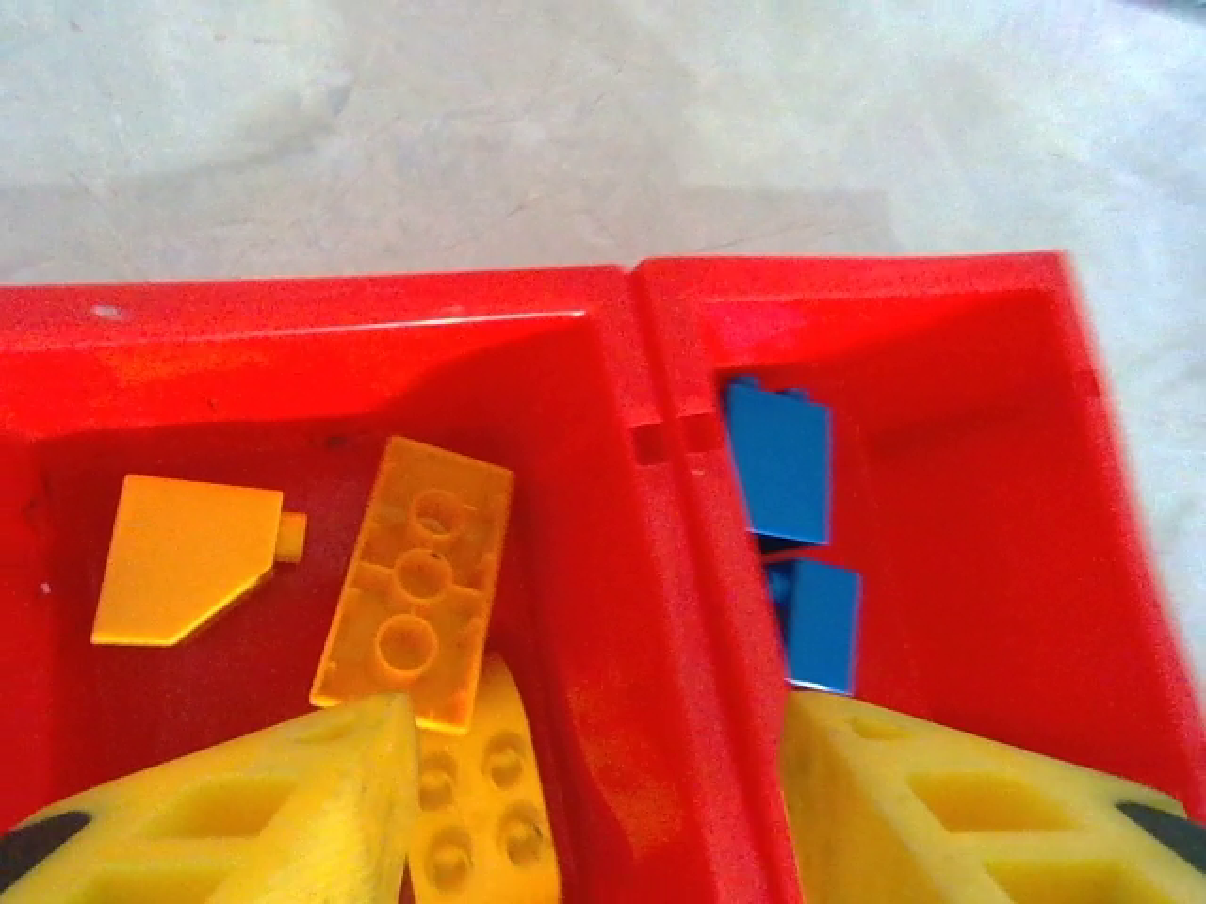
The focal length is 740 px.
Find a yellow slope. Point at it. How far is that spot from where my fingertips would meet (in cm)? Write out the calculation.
Where the fingertips would meet: pixel (598, 734), depth: about 9.3 cm
Yellow slope: pixel (179, 558), depth: about 14.1 cm
Ahead = object depth - fingertip depth = 14.1 - 9.3 = 4.8 cm
Right of the fingertips: about -8.0 cm
Down from the fingertips: about -1.5 cm
Straight-line distance = sqrt(ahead^2 + right^2 + down^2) = sqrt(4.8^2 + (-8.0)^2 + (-1.5)^2) = 9.4 cm
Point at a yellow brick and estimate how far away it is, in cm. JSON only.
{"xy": [472, 810], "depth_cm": 15.9}
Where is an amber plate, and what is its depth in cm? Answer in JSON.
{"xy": [415, 581], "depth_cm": 15.6}
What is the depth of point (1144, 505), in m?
0.291
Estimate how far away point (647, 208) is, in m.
0.235
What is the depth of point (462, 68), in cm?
22.3
